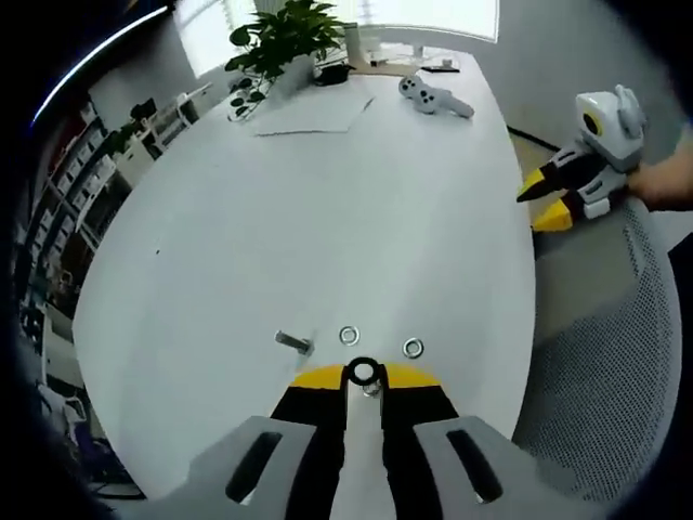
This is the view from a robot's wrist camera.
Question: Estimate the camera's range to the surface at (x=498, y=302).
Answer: roughly 0.208 m

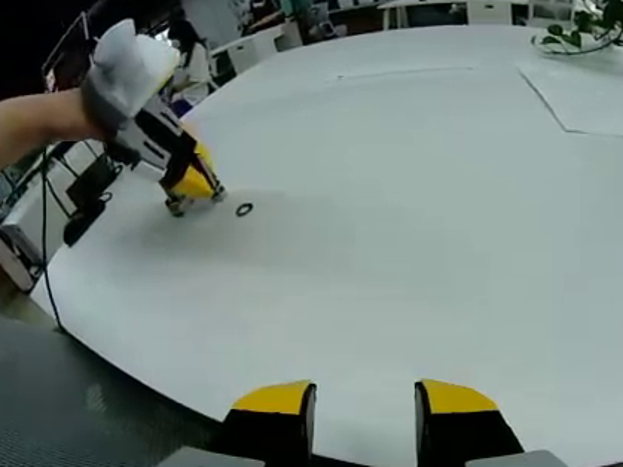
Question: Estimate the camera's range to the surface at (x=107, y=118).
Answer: roughly 0.219 m

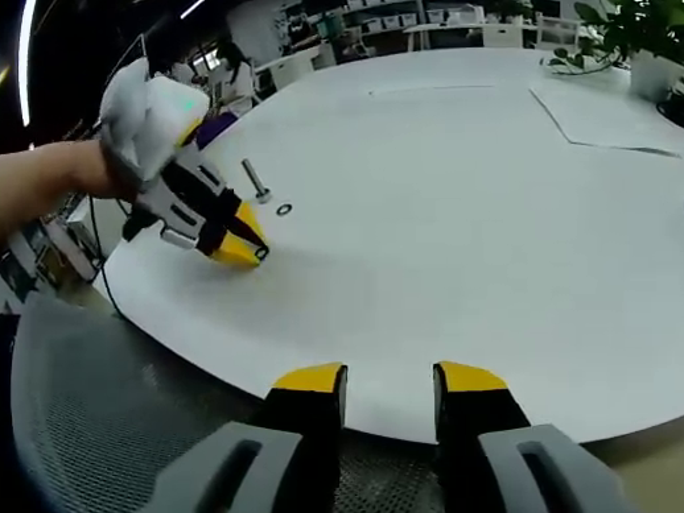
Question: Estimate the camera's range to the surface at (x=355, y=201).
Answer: roughly 0.280 m

